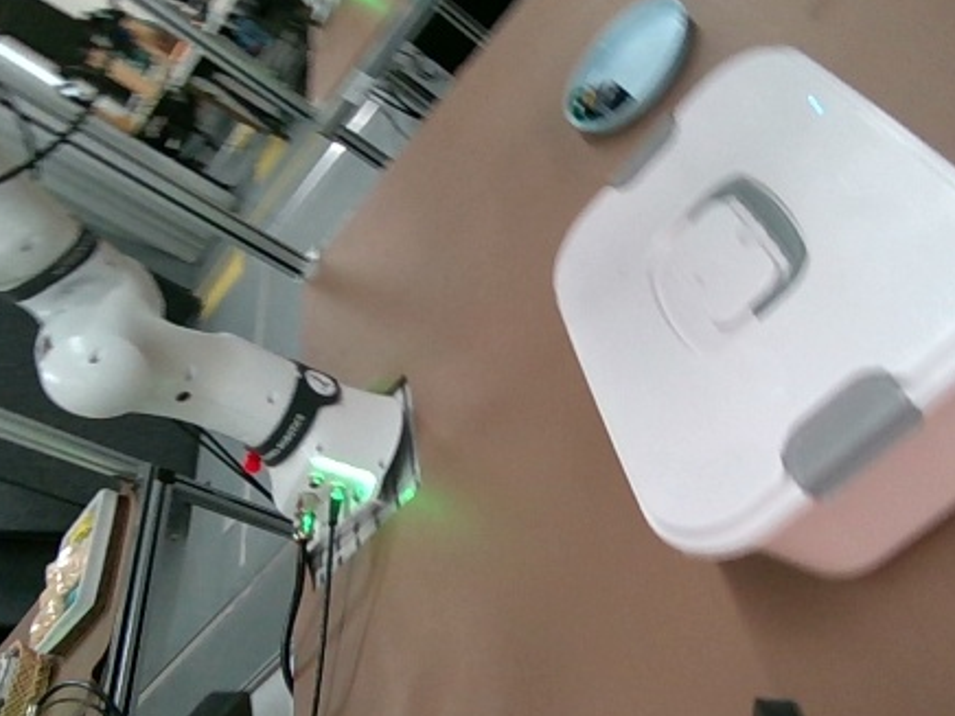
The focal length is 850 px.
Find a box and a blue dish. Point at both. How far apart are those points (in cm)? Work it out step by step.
Box: at (800, 294), depth: about 46.3 cm
Blue dish: at (625, 62), depth: about 101.9 cm
Offset across the image: about 36.0 cm
Depth offset = 101.9 - 46.3 = 55.6 cm
Total distance = sqrt(offset across the image^2 + depth offset^2) = sqrt(36.0^2 + 55.6^2) = 66.2 cm
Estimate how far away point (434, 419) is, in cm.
100.5
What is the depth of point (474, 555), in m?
0.84
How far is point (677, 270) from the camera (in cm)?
54.8
